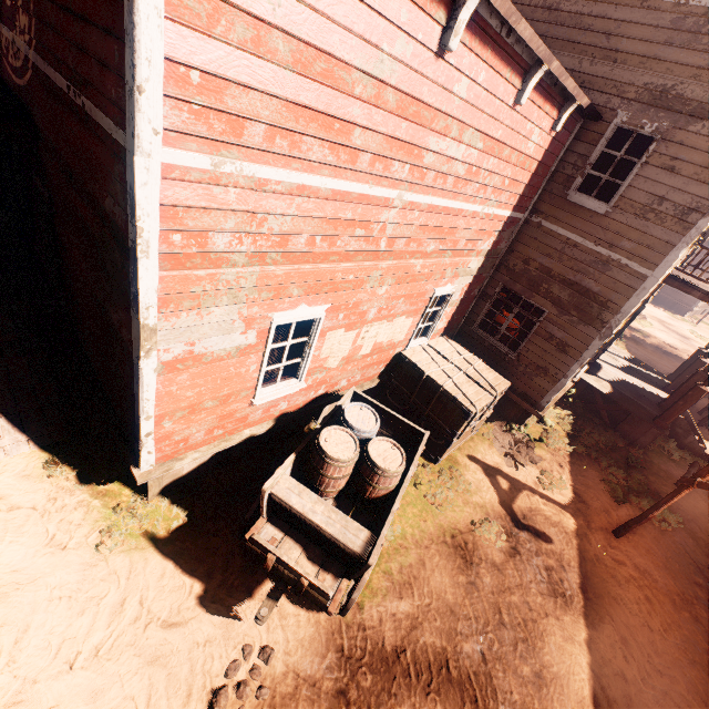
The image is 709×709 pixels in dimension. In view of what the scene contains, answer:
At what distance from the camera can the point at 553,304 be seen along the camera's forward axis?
8641mm

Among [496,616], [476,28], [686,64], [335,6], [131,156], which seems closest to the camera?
[131,156]

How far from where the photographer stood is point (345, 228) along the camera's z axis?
4.55 metres

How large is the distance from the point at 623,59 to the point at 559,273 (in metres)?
4.11

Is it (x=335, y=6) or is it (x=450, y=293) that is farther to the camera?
(x=450, y=293)

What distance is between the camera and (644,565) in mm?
7766

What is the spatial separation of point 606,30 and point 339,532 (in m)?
10.3

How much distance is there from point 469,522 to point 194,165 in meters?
7.46

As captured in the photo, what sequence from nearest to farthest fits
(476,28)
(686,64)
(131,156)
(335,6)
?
(131,156) → (335,6) → (476,28) → (686,64)

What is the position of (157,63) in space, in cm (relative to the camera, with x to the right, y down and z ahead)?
(-132, -195, 238)

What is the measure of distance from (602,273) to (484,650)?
7620mm

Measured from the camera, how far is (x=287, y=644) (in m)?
4.69

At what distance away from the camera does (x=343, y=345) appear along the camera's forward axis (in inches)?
247

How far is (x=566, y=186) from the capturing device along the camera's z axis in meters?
7.94

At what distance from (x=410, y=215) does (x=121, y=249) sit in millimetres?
3770

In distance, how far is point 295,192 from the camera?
3.72 m

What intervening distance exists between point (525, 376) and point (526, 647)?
5.88 m

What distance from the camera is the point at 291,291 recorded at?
4.61 metres

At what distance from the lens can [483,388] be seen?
26.3ft

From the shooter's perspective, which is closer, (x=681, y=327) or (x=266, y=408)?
(x=266, y=408)

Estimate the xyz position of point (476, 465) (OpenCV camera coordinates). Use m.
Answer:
(2.94, 2.68, 8.52)

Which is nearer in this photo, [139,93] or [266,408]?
[139,93]

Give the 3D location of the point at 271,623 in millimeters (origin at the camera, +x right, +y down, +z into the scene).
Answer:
(-1120, 3647, 4812)
